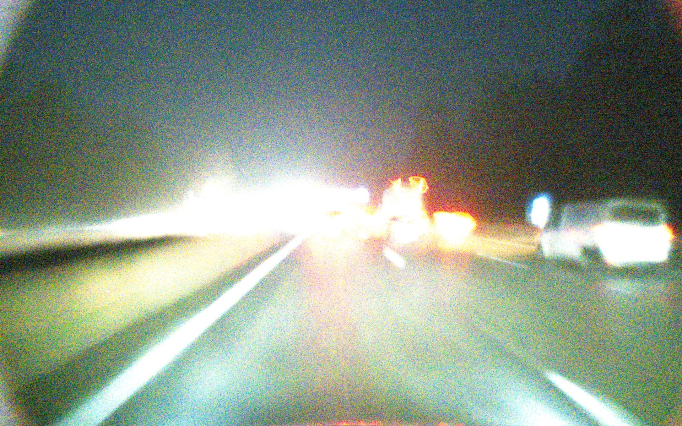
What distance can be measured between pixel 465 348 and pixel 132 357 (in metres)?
3.66

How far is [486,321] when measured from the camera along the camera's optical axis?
7.89 meters

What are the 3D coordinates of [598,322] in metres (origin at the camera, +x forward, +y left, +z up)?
(8.11, -3.56, -1.53)

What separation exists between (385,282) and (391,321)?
439cm

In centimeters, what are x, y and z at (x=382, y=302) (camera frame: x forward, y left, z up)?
(972, -60, -150)

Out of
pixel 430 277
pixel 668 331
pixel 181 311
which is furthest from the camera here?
pixel 430 277

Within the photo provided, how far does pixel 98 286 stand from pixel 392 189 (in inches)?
1987

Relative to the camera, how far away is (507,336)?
7211mm

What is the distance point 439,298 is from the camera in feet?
33.9

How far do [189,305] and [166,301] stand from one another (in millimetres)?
402

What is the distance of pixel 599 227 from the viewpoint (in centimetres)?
1502

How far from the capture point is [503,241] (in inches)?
1602

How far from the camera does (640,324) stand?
7913mm

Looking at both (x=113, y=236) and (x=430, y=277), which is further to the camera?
(x=430, y=277)

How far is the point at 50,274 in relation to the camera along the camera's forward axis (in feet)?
19.7

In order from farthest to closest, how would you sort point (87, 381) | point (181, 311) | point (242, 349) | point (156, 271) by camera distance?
point (156, 271) > point (181, 311) > point (242, 349) > point (87, 381)

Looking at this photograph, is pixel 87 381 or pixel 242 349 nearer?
pixel 87 381

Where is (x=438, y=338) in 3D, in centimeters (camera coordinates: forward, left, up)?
(715, -115, -153)

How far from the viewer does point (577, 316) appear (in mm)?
8671

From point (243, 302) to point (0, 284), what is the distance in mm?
4919

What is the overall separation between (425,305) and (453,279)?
3.91m

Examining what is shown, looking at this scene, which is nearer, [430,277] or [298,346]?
[298,346]

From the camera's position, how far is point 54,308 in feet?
19.5
